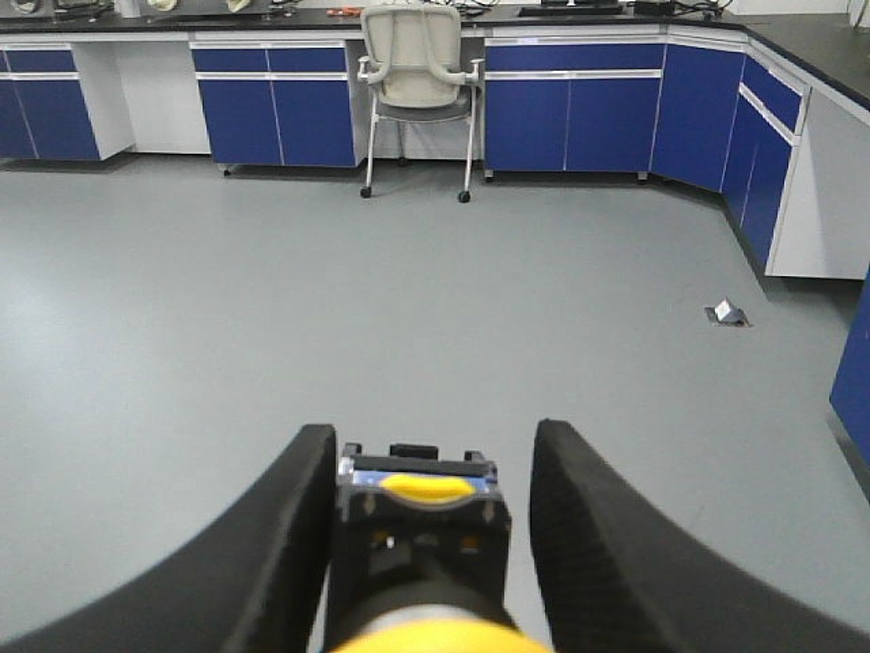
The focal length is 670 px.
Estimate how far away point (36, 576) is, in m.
1.363
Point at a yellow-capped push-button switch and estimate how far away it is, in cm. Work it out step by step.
Location: (415, 489)
Edges: (381, 486), (474, 492)
Apparent size = √((474 - 381)² + (492 - 486)²) = 93 px
Physical size ≈ 1.6 cm
Distance from the camera = focal length × physical size / apparent size = 670 × 1.6 / 93 = 11.5 cm
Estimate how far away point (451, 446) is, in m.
1.661
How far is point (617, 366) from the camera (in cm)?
194.6
